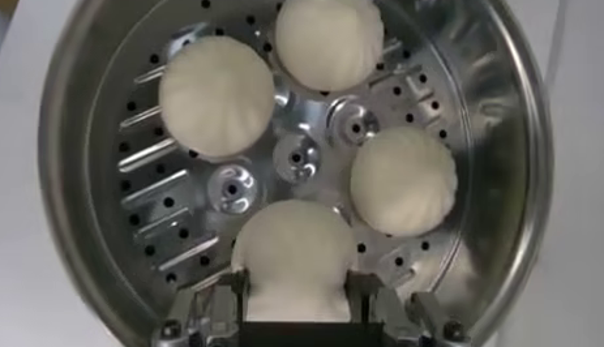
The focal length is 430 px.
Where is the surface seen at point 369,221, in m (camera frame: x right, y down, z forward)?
(0.047, 0.034, 0.303)

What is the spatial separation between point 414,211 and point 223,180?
0.13 metres

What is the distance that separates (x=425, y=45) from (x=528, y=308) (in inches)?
14.31

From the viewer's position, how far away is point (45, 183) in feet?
0.68

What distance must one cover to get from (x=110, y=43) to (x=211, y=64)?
0.06 metres

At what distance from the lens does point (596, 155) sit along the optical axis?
56.5 cm

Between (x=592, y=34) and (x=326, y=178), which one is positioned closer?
(x=326, y=178)

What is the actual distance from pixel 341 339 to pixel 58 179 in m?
0.16

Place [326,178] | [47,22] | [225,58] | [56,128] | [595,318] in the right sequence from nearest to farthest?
1. [56,128]
2. [225,58]
3. [326,178]
4. [47,22]
5. [595,318]

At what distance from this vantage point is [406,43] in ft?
1.09

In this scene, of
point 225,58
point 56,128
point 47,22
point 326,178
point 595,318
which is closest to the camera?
point 56,128

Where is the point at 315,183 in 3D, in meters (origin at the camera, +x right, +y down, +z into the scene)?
(0.009, 0.007, 0.312)

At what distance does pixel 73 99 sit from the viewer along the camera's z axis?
229 mm

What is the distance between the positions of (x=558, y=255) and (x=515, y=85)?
13.36 inches

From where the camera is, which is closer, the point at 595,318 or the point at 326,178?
the point at 326,178

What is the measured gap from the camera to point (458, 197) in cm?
32.8

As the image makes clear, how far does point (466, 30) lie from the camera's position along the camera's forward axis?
0.31m

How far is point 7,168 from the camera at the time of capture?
38.6 cm

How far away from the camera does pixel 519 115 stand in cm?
29.2

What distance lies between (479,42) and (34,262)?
42.1cm

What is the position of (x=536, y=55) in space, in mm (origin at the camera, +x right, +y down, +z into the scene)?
(299, -151, 564)

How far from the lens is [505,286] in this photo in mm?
280
